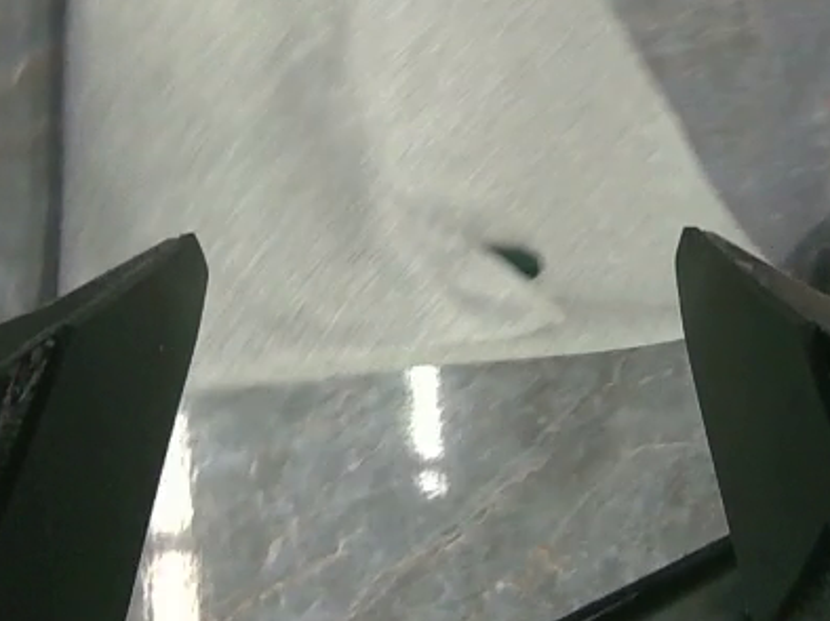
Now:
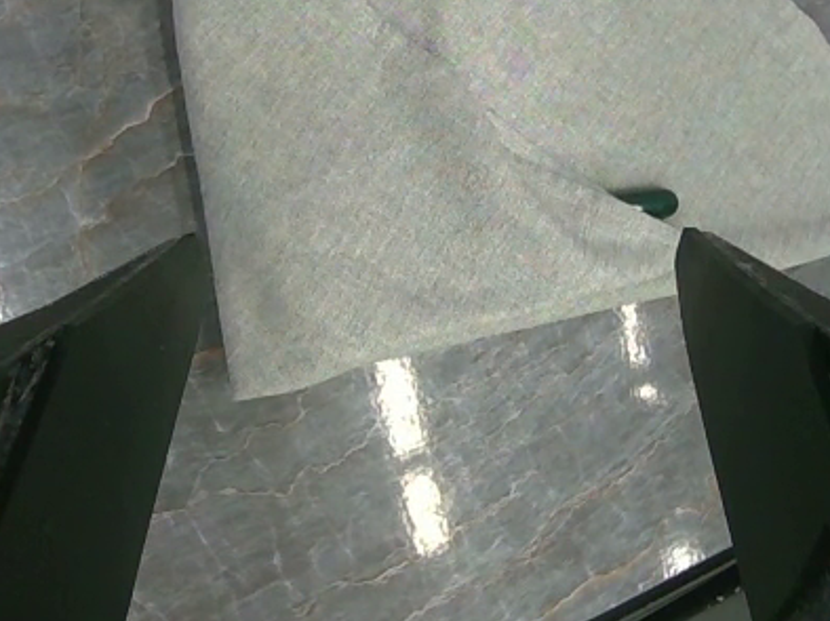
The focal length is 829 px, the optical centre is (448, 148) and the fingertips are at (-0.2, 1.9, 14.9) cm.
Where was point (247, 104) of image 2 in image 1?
[135, 85]
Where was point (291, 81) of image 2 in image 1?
[186, 70]
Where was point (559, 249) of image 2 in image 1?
[429, 293]
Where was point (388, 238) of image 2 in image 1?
[260, 253]
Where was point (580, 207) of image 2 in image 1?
[453, 254]
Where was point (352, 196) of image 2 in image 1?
[230, 203]
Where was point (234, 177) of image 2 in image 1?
[107, 161]
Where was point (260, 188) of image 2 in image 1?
[133, 177]
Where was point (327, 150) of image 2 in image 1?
[211, 150]
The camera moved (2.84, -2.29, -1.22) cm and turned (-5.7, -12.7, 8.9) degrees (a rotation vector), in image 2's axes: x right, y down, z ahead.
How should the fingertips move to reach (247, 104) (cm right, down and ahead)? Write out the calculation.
Same point in image 1: (135, 85)
Lens distortion: small
With the camera's turn undone = (135, 85) rotated by (5.7, 12.7, -8.9) degrees = (317, 40)
Parallax in x = 317 - 247 = 70 px
Pixels from centre = 317 - 448 = -131 px
Depth = (focal length · move right - pixels from centre · move ahead) / parallax = (829 · 2.84 - (-131) · (-1.22)) / 70 = (2354.36 - 159.82) / 70 = 2194.54 / 70 = 31.4 cm
Right of the camera = (x - centre x) · depth / focal length = (247 - 448) · 31.4 / 829 = -7.6 cm
Down from the camera = (y - centre y) · depth / focal length = (104 - 148) · 31.4 / 829 = -1.7 cm
Offset = (right, down, depth) - fingertips = (-7.6, -1.7, 31.4) - (-0.2, 1.9, 14.9) = (-7.4, -3.6, 16.5) cm
Is that point where the fingertips would close? no
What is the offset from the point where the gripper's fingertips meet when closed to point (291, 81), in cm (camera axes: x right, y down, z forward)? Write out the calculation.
Same point in image 1: (186, 70)
Lens distortion: small
With the camera's turn undone = (186, 70) rotated by (5.7, 12.7, -8.9) degrees = (361, 18)
Parallax in x = 361 - 291 = 70 px
Pixels from centre = 361 - 448 = -87 px
Depth = (focal length · move right - pixels from centre · move ahead) / parallax = (829 · 2.84 - (-87) · (-1.22)) / 70 = (2354.36 - 106.14) / 70 = 2248.22 / 70 = 32.1 cm
Right of the camera = (x - centre x) · depth / focal length = (291 - 448) · 32.1 / 829 = -6.1 cm
Down from the camera = (y - centre y) · depth / focal length = (81 - 148) · 32.1 / 829 = -2.6 cm
Offset = (right, down, depth) - fingertips = (-6.1, -2.6, 32.1) - (-0.2, 1.9, 14.9) = (-5.9, -4.5, 17.2) cm
Is that point where the fingertips would close? no
